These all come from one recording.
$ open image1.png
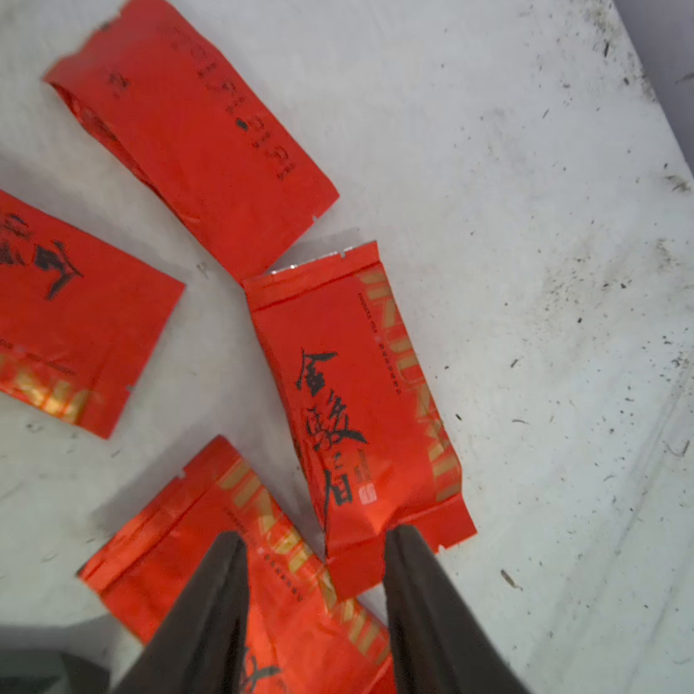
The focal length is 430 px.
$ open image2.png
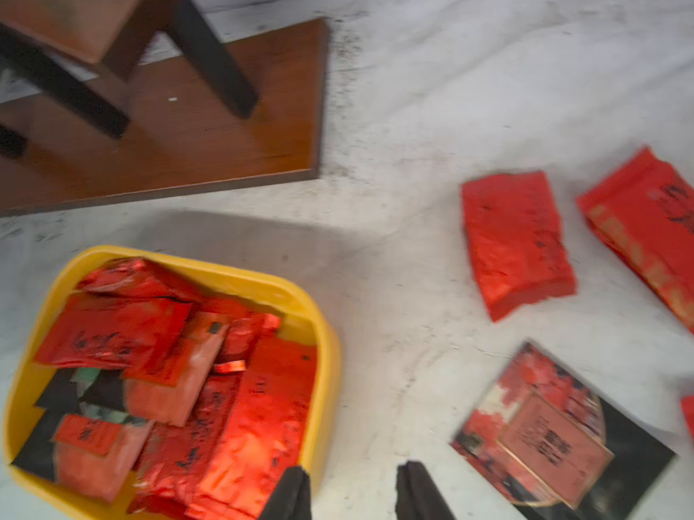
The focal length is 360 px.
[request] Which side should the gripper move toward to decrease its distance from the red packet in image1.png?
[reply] left
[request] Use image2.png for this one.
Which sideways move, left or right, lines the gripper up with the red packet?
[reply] right
